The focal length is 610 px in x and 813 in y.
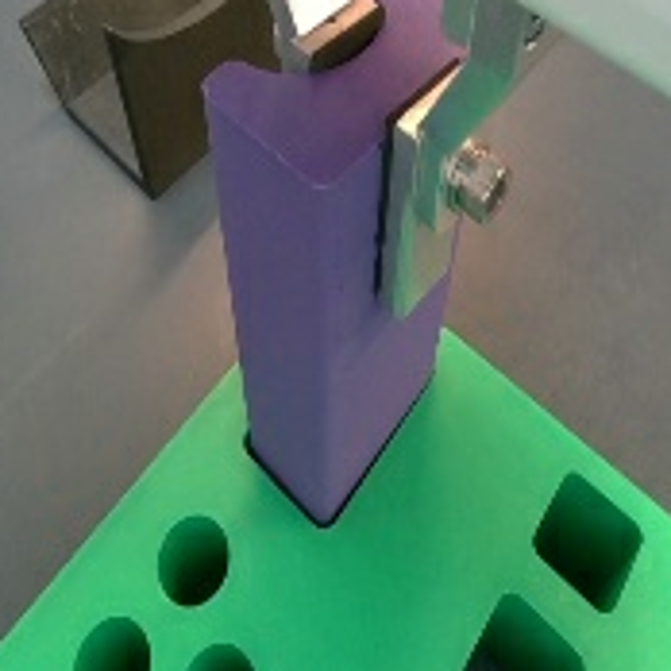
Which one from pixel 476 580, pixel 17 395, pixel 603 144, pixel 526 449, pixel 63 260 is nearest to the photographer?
pixel 476 580

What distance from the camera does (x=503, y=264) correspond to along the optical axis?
0.298 metres

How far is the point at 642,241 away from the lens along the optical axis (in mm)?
305

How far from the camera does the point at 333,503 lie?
7.42 inches

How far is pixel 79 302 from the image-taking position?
287mm

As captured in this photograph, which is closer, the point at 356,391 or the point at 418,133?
the point at 418,133

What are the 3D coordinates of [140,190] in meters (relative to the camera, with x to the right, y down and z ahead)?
(-0.103, -0.057, 0.319)

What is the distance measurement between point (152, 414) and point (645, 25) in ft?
0.758

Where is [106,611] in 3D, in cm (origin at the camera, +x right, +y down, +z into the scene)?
(-6.9, 6.2, 17.8)

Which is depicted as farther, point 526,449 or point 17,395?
point 17,395

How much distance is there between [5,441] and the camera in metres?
0.254

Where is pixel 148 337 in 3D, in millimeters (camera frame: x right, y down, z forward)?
(-86, 1, 278)

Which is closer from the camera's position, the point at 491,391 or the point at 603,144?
the point at 491,391

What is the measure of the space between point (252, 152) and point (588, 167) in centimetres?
25.9

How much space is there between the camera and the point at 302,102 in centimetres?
12.5

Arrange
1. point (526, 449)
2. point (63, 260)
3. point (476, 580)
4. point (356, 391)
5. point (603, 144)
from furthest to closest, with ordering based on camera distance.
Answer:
1. point (603, 144)
2. point (63, 260)
3. point (526, 449)
4. point (476, 580)
5. point (356, 391)

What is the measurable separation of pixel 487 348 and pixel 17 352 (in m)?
0.215

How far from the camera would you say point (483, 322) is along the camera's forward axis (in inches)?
11.12

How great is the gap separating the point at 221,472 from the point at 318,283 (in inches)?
3.57

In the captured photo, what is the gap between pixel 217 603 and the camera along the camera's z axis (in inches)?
7.12

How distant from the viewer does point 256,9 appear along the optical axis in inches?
12.44

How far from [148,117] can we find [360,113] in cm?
19.6

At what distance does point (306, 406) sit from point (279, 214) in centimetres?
4.7
